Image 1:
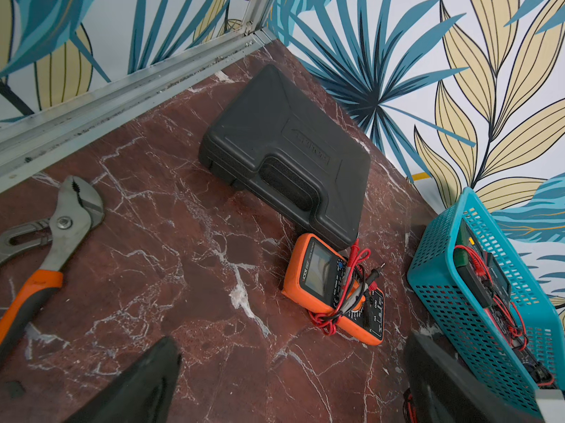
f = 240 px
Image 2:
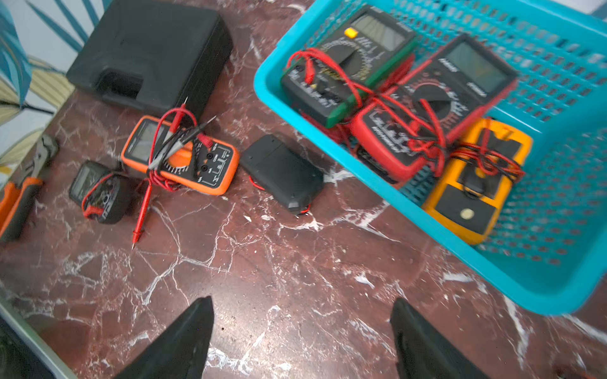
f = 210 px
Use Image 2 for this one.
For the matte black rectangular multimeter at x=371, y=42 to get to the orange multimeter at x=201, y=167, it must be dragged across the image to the left.
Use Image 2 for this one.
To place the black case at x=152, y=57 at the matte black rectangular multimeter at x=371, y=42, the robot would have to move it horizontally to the right in the image.
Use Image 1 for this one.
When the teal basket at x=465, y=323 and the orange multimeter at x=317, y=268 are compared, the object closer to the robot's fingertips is the orange multimeter.
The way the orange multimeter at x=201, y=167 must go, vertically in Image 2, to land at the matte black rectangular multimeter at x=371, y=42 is up.
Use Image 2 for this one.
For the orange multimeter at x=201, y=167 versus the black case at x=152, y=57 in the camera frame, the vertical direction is down.
